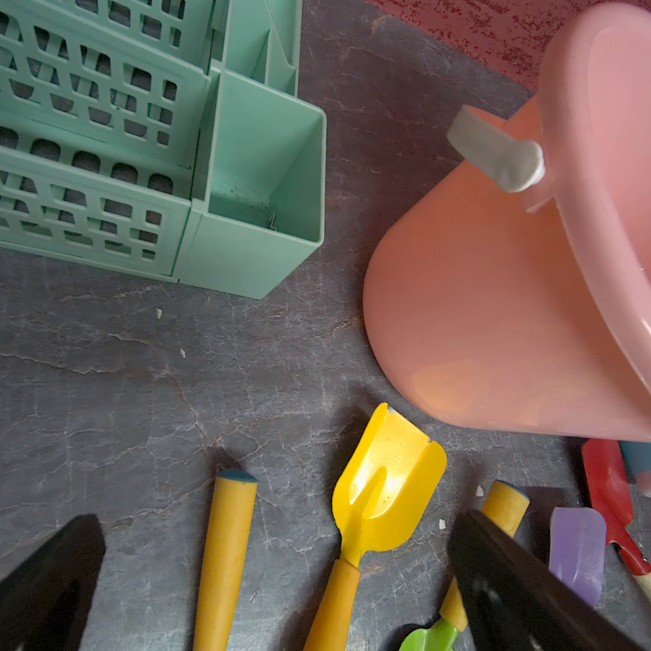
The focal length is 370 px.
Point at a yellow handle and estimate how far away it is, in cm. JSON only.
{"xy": [235, 484], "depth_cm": 21.2}
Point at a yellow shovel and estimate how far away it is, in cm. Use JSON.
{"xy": [395, 468], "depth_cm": 26.9}
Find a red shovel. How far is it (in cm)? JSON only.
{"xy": [601, 453], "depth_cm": 35.7}
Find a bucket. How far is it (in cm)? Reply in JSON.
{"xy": [604, 315], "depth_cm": 12.3}
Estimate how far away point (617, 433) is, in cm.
17.7
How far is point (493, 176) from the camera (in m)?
0.144
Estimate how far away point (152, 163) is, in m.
0.256
